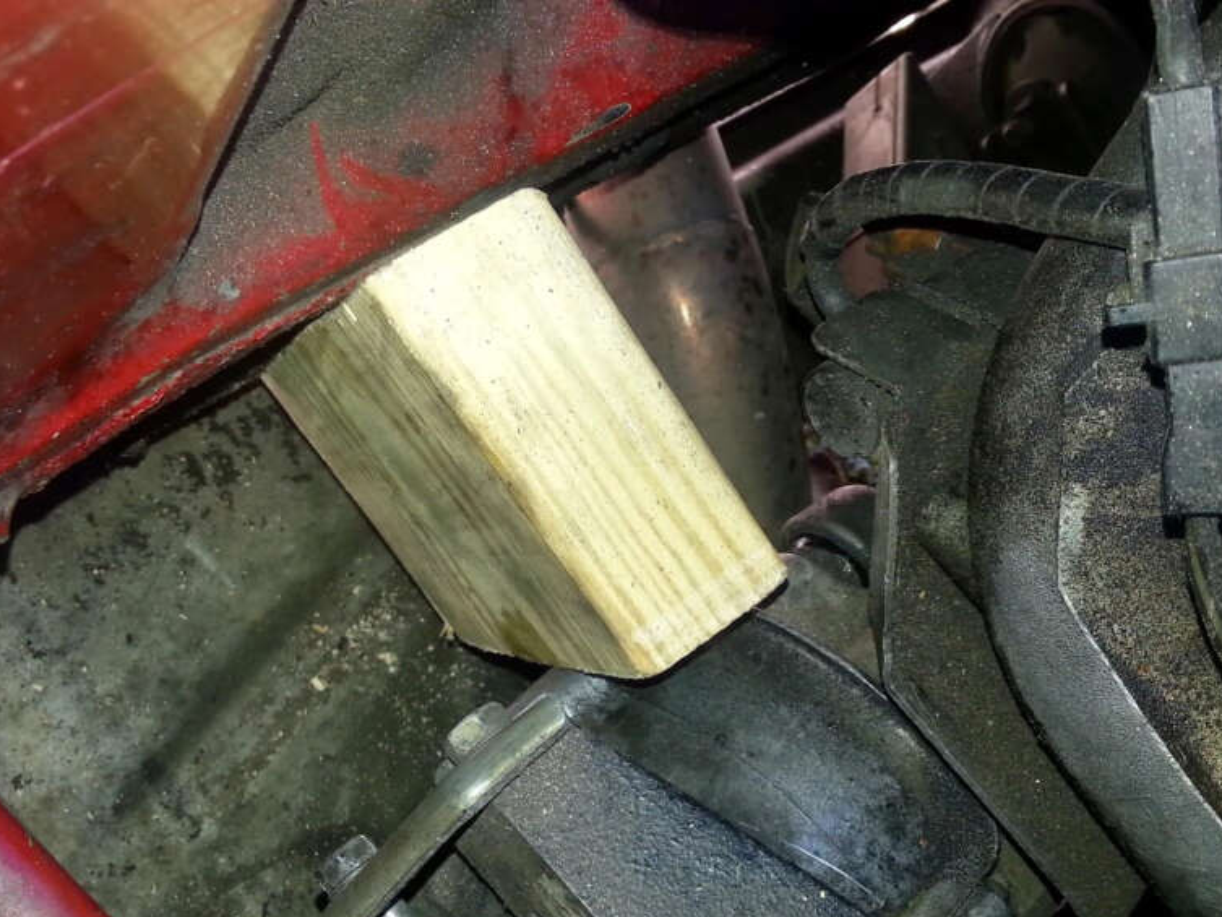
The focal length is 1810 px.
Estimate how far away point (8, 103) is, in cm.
25.1
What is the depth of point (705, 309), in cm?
43.3
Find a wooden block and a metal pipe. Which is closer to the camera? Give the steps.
Wooden block: pixel (524, 448), depth ≈ 30.6 cm
Metal pipe: pixel (705, 315), depth ≈ 43.2 cm
Compare the depths: 30.6 < 43.2
Closer to the camera: wooden block
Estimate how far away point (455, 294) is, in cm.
30.1
